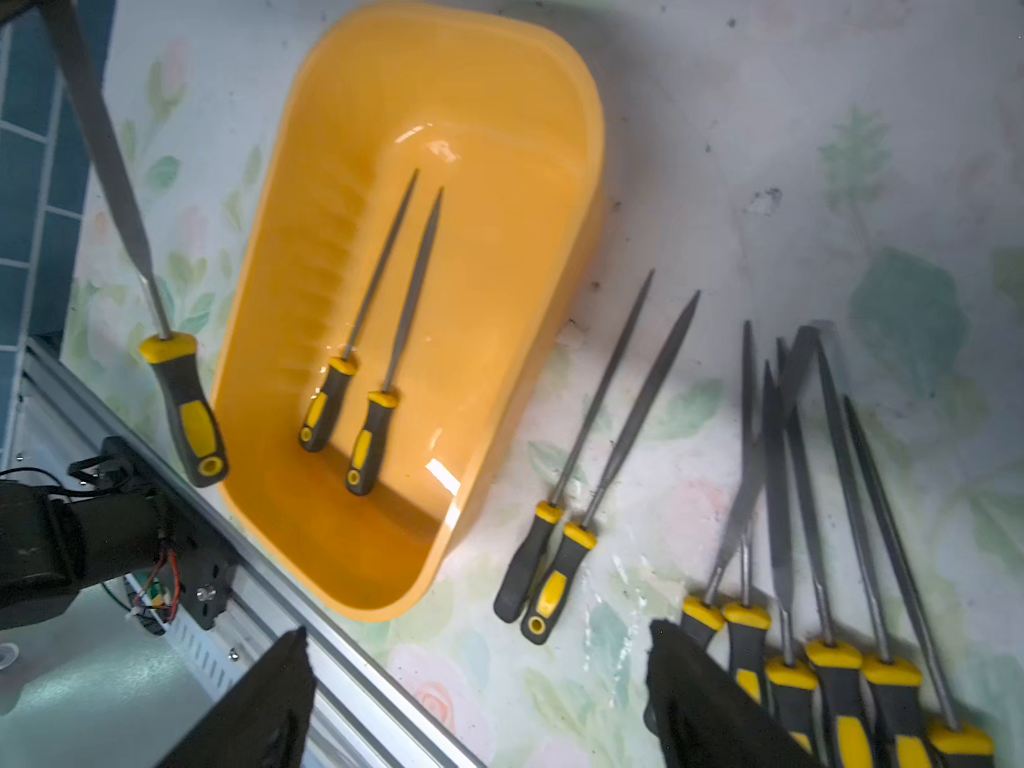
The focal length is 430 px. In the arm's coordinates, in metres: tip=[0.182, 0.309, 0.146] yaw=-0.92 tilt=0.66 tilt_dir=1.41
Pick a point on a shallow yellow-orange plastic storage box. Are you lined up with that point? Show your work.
Shallow yellow-orange plastic storage box: pixel (460, 94)
Going straight down, the gripper lands at: (592, 503)
Offset right in the picture ≈ -0.068 m
Offset up in the picture ≈ 0.201 m
Picture right, in the arm's axes = (cos(yaw), sin(yaw)) = (cos(-0.92), sin(-0.92)) = (0.606, -0.796)
Picture up, in the arm's axes = (-sin(yaw), cos(yaw)) = (0.796, 0.606)
Move = offset right * picture right + offset up * picture up = -0.068 * (0.606, -0.796) + 0.201 * (0.796, 0.606) = (0.119, 0.176) m
Goal = tip + move = (0.182, 0.309) + (0.119, 0.176) = (0.301, 0.485) m
Distance to move = sqrt(0.119^2 + 0.176^2) = 0.212 m
Lined up (within 0.02 m)? 0.212 >= 0.02, so no
